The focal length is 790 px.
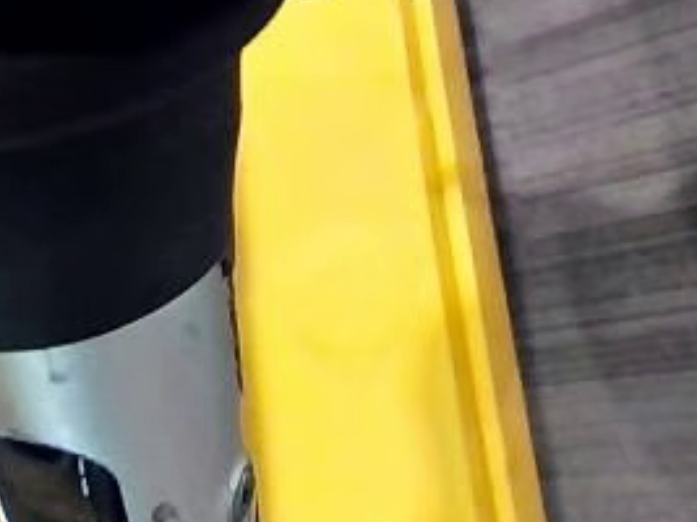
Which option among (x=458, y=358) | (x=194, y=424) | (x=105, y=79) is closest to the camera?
(x=105, y=79)

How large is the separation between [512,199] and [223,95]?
60.3cm

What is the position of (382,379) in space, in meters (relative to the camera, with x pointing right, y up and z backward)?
(0.019, -0.064, -0.454)

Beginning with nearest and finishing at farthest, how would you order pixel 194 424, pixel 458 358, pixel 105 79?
1. pixel 105 79
2. pixel 194 424
3. pixel 458 358

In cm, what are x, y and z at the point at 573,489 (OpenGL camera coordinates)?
(16.2, -16.2, -61.4)

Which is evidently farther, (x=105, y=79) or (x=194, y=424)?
(x=194, y=424)

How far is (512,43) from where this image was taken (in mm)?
649

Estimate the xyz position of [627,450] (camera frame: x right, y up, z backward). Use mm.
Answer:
(197, -130, -597)

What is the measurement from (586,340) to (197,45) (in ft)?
1.958

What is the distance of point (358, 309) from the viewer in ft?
1.521

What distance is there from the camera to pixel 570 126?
2.051ft

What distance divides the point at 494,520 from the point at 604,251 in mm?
259

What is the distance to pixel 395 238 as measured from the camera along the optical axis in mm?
457

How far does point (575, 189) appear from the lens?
0.621 meters

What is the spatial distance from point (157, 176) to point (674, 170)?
1.946ft

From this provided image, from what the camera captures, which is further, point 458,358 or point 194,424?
point 458,358

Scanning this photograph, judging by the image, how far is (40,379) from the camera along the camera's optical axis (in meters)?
0.061

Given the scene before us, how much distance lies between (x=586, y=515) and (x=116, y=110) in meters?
0.619

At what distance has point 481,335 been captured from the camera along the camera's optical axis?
0.435m

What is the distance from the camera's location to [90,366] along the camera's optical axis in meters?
0.062

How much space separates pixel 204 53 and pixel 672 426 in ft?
1.949

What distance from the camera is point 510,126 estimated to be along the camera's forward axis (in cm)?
64.8
